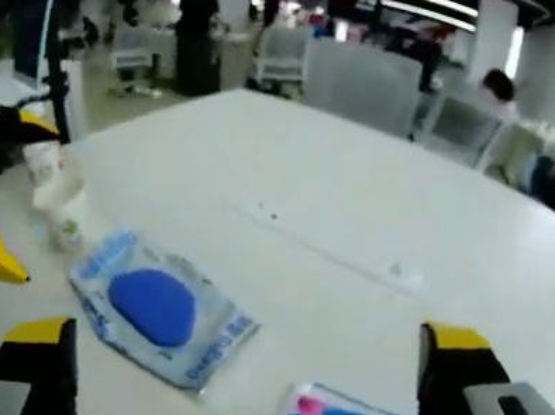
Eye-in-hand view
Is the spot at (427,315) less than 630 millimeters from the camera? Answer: Yes
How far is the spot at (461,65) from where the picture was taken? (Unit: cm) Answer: 402.8 centimeters
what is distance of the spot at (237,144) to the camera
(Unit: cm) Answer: 65.0 centimeters
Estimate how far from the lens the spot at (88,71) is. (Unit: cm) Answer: 359.7 centimeters
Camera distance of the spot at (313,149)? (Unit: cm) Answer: 68.4 centimeters
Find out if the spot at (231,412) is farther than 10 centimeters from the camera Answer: Yes
